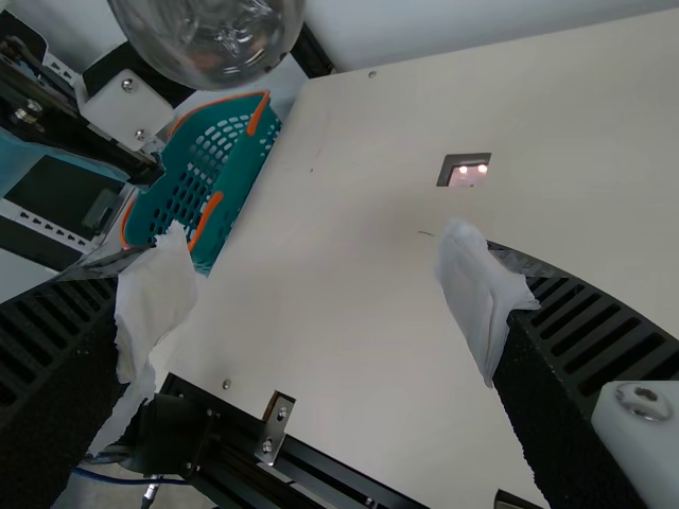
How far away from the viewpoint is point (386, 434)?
1.431 ft

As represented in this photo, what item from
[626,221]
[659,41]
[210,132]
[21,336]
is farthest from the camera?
[210,132]

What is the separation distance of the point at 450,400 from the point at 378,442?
3.53 inches

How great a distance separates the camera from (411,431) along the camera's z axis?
0.42 m

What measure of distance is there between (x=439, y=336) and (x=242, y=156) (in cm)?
48.3

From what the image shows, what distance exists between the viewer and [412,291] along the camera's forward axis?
49.4cm

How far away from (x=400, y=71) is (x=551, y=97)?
261mm

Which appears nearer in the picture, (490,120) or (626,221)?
(626,221)

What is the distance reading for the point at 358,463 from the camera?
438mm

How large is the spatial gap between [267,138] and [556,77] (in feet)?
1.60

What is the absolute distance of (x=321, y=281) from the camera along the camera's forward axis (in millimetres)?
574

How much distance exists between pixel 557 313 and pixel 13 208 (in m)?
1.25

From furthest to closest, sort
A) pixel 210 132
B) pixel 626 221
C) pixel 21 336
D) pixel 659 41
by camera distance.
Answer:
pixel 210 132 → pixel 659 41 → pixel 626 221 → pixel 21 336

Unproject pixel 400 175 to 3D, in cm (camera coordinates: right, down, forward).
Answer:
(8.5, -11.1, 58.7)

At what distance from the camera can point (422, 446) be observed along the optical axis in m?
0.41

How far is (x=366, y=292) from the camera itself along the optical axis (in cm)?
52.8

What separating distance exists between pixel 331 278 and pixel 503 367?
485mm

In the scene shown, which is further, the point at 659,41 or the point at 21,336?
the point at 659,41

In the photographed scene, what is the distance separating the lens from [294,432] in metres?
0.49

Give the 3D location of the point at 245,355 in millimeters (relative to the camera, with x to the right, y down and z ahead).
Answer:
(-134, 144, 590)

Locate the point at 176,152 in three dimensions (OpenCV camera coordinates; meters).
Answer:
(-0.355, -0.221, 0.900)

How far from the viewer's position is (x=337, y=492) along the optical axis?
44.3 centimetres

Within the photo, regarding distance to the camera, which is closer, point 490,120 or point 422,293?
point 422,293
